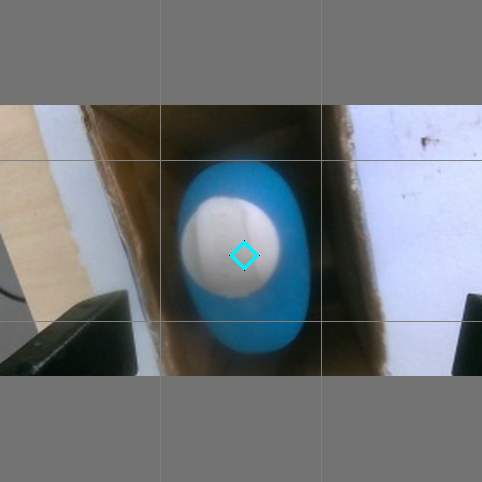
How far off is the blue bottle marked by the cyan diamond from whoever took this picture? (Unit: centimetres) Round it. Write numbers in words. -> Twelve centimetres
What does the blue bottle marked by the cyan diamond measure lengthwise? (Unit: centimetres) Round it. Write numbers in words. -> Eight centimetres
